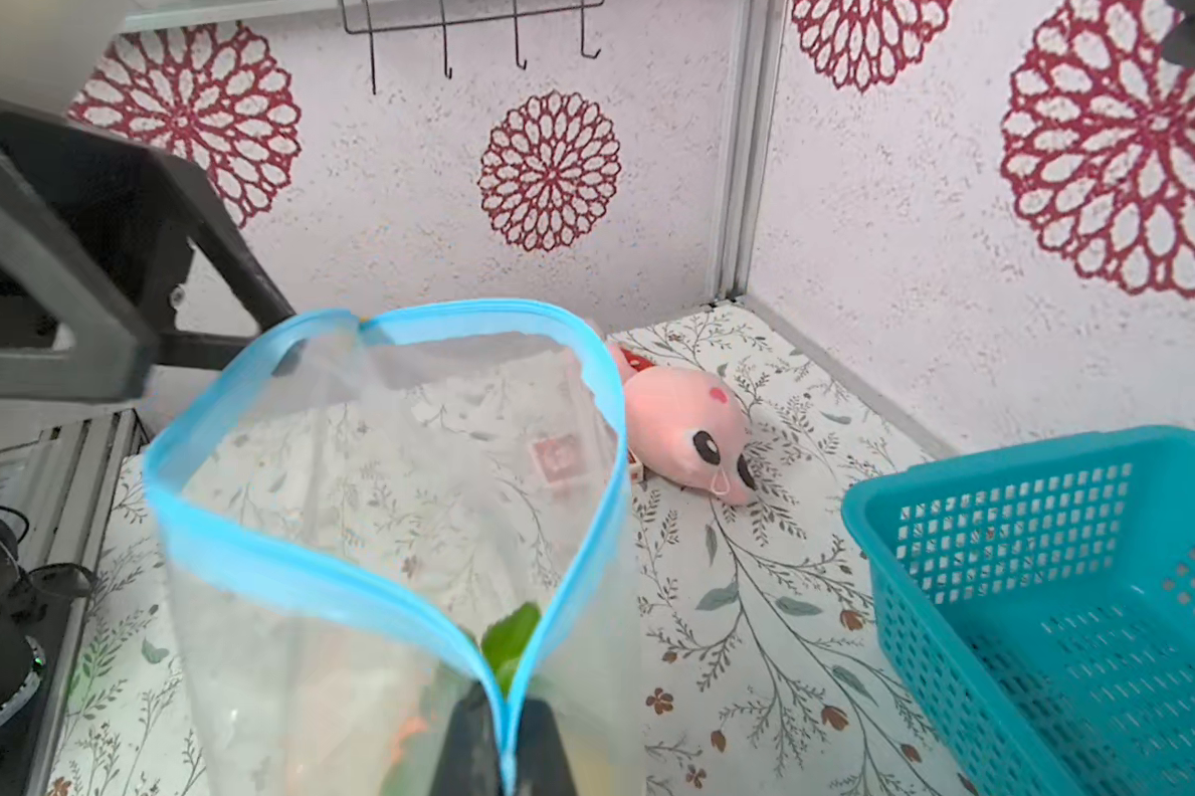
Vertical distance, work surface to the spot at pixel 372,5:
345 millimeters
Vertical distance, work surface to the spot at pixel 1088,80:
286 millimeters
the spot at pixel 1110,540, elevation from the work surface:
37 millimeters
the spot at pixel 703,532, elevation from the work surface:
0 millimeters
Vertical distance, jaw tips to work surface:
324 millimeters
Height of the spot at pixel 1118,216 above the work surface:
211 millimeters
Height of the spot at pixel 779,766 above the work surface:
0 millimeters
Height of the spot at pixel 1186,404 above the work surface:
116 millimeters
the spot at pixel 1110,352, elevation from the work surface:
126 millimeters
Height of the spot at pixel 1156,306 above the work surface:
166 millimeters
